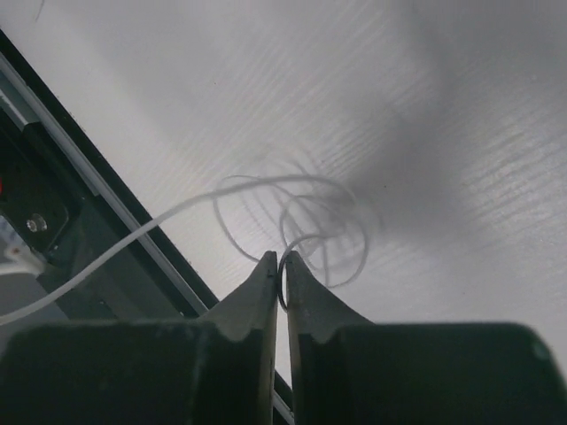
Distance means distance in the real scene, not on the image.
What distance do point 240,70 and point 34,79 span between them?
15.1 centimetres

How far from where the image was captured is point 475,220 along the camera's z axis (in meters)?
0.137

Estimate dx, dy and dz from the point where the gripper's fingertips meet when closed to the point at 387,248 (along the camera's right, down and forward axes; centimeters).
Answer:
(4.8, -0.3, 0.8)

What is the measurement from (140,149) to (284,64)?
10.2 cm

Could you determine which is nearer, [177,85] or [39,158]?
[177,85]

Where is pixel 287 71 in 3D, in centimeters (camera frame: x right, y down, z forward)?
(0.1, -6.2, 14.6)

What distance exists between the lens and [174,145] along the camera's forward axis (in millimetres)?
186

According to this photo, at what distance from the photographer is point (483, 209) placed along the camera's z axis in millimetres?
135

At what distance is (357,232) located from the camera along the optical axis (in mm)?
161

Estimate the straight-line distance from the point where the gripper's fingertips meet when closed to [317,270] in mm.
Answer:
36

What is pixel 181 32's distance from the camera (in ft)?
0.521

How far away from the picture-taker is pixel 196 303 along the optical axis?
0.767 ft

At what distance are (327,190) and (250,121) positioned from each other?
0.159 feet

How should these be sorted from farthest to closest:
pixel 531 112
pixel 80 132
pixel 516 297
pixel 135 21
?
pixel 80 132 → pixel 135 21 → pixel 516 297 → pixel 531 112

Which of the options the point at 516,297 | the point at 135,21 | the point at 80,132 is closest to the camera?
the point at 516,297

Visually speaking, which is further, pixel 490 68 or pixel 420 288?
pixel 420 288

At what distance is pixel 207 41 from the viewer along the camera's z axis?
0.509 ft

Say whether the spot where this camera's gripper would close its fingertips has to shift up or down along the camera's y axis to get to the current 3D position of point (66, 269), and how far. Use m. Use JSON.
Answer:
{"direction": "down", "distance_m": 0.024}

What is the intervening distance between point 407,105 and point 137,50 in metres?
0.134

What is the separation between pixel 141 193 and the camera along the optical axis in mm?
211

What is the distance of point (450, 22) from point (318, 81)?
51mm

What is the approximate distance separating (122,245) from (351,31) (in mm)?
196

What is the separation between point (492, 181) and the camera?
0.129 meters

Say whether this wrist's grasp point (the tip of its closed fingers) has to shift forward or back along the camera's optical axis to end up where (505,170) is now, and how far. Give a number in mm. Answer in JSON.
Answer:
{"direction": "back", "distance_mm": 23}

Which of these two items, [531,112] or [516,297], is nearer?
[531,112]

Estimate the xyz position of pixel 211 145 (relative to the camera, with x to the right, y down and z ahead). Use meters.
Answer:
(-0.037, -0.037, 0.176)

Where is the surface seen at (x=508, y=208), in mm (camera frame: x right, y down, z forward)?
(86, -3, 131)
